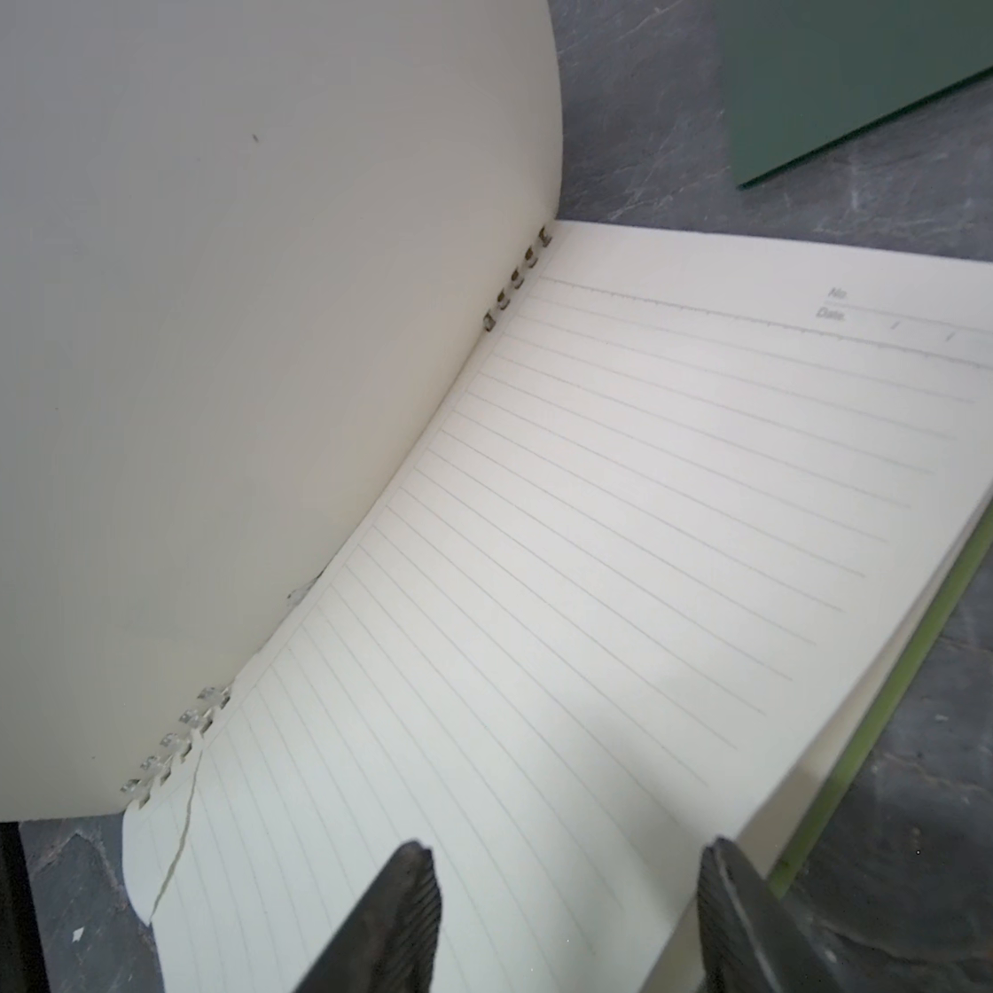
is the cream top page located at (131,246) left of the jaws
Yes
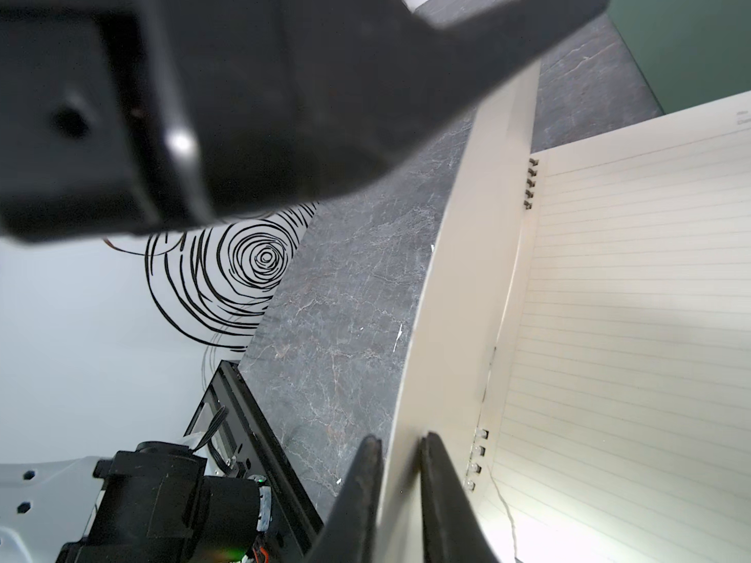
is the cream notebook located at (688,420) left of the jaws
No
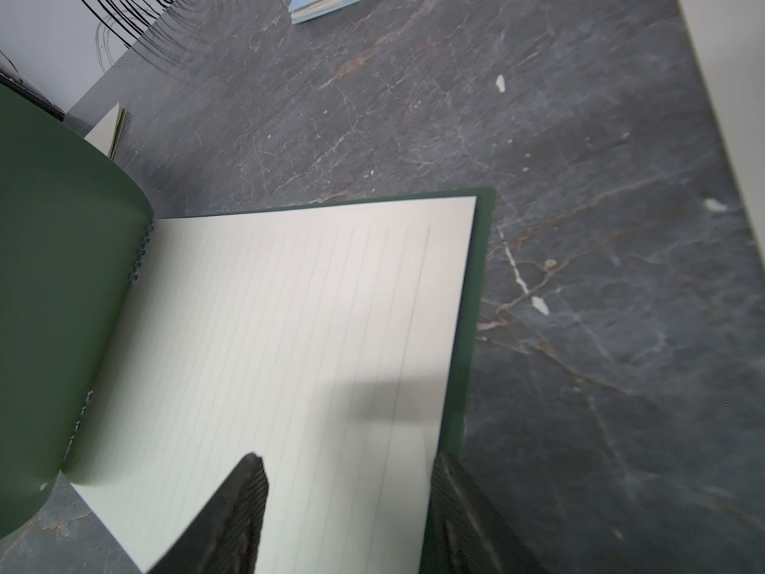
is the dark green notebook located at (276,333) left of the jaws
Yes
